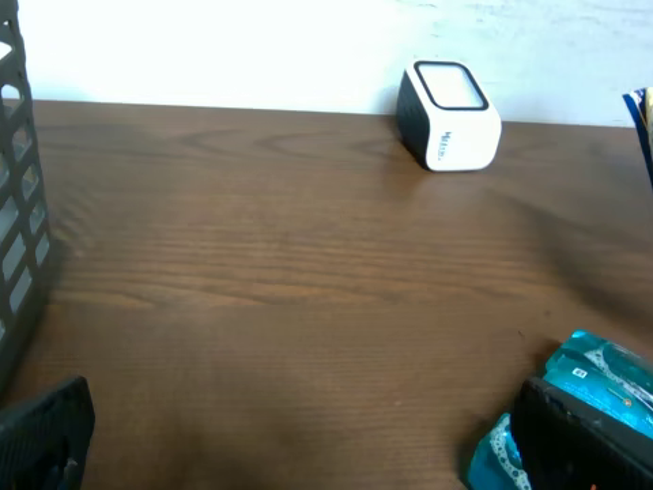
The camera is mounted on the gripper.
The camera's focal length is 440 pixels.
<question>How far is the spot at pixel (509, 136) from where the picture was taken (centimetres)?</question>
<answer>60.6</answer>
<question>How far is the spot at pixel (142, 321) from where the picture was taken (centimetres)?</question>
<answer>28.1</answer>
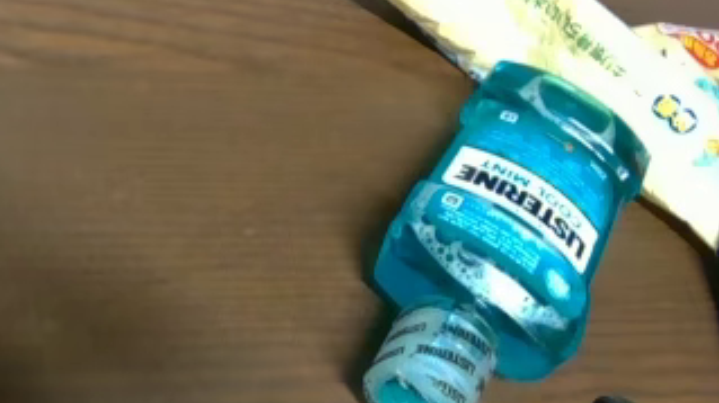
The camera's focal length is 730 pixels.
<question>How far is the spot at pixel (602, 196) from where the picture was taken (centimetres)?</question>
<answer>29.7</answer>
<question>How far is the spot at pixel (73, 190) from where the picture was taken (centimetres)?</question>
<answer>24.4</answer>
